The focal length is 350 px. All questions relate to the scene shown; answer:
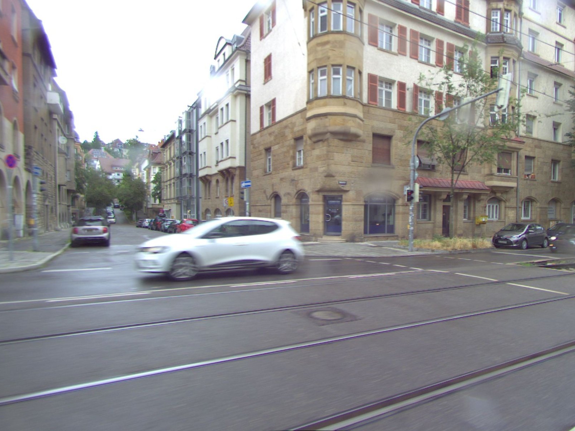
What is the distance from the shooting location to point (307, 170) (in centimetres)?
2057

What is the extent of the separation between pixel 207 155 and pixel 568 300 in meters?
37.1

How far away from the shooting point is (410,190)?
1609 centimetres

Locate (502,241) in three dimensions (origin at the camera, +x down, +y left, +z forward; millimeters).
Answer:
(1474, -12477, 19720)

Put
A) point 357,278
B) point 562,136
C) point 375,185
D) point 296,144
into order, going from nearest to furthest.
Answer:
point 357,278, point 375,185, point 296,144, point 562,136

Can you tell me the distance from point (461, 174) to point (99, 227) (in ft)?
73.8

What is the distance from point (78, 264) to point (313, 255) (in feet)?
20.3

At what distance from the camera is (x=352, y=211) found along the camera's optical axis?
19.6 m

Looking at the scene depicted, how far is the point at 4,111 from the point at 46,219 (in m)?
17.3

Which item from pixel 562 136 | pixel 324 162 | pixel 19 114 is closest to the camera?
pixel 324 162

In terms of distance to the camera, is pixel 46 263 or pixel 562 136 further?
pixel 562 136

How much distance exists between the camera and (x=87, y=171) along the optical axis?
6763 cm

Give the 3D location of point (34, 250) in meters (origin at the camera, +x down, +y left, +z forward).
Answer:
(1.12, 8.48, 12.52)

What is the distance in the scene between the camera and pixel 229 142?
32178 millimetres

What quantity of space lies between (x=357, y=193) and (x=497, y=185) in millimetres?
12957

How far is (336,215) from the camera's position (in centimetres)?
2019

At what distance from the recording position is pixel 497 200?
26307 mm

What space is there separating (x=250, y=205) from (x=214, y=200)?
10.7m

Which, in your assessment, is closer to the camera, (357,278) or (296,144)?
(357,278)

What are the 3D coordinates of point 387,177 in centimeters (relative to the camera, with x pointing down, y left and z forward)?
(-217, -593, 2068)

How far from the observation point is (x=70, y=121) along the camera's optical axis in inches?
2180

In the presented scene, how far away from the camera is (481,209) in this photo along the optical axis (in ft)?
81.7
